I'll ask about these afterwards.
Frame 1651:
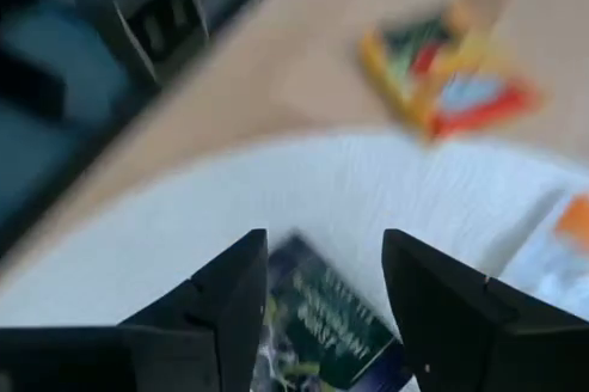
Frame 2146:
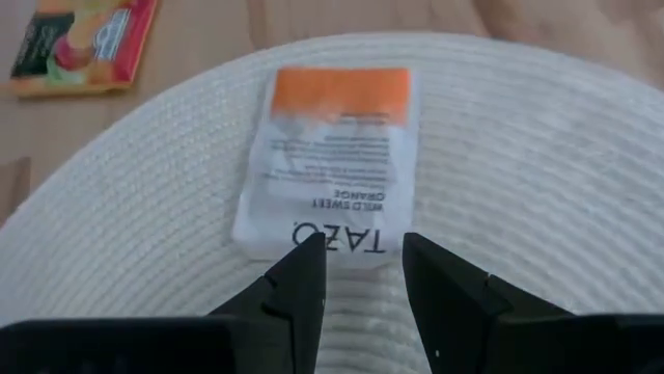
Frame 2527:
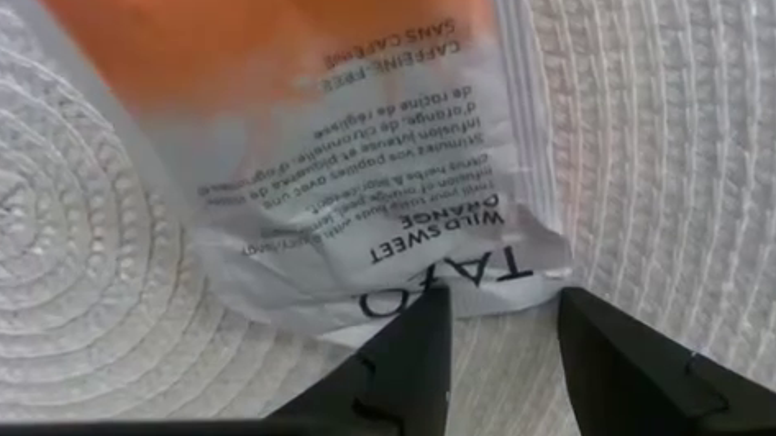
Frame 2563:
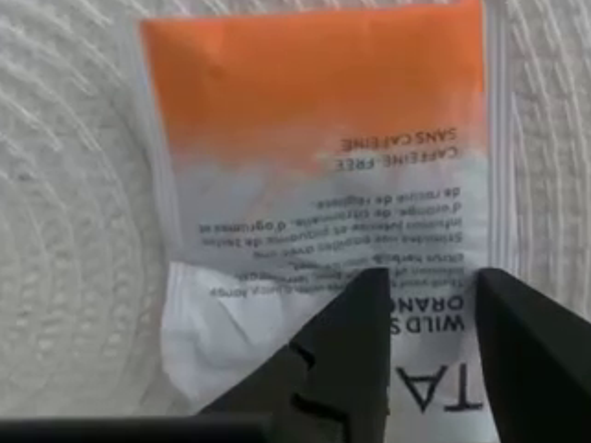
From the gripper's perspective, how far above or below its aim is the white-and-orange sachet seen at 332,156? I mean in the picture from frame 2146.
Up by 2 cm
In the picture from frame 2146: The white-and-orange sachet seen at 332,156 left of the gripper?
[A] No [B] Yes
B
